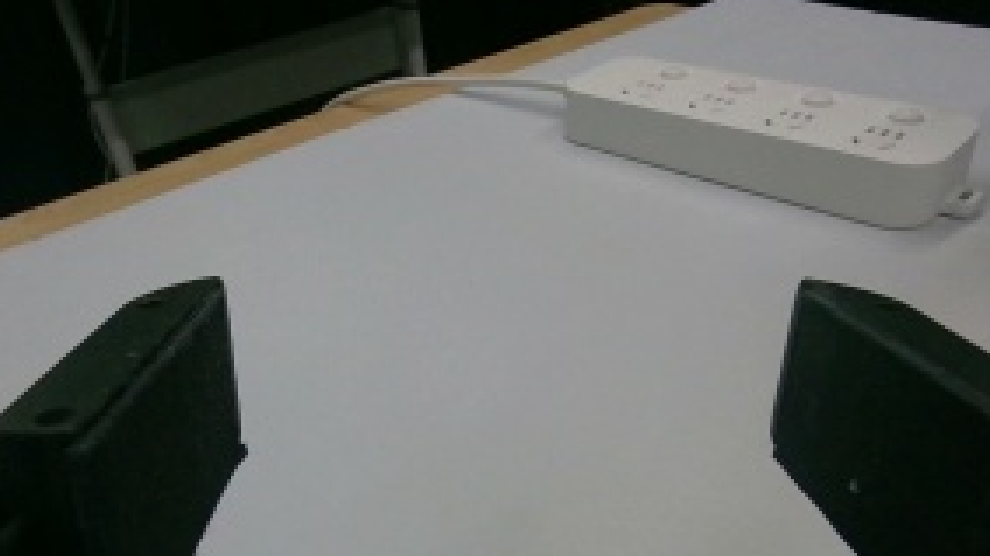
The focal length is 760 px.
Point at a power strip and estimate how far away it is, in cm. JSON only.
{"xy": [858, 159], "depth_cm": 33.1}
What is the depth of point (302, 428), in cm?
27.6
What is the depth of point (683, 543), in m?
0.218
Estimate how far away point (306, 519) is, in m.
0.242
